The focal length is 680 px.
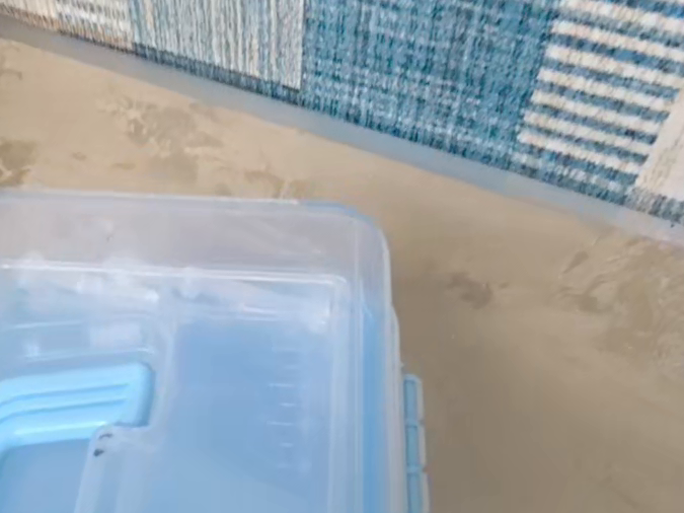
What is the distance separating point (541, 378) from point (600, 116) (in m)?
0.151

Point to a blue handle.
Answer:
(41,401)

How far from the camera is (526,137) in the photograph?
16.62 inches

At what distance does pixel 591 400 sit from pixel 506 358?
40 mm

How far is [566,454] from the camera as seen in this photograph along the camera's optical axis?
1.004ft

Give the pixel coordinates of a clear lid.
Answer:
(231, 512)

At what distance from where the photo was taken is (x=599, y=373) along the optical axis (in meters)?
0.331

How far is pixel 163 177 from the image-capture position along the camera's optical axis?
1.287ft

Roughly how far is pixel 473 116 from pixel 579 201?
76mm

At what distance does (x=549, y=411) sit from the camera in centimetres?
31.8

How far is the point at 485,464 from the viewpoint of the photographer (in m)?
0.301

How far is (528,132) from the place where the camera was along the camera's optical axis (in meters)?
0.420

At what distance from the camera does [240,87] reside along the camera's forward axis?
0.474 meters

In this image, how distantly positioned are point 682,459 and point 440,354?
0.107 m

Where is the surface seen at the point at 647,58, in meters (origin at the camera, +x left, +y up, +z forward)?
(-0.150, 0.093, 0.368)

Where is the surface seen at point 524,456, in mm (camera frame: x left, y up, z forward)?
(-76, -81, 304)
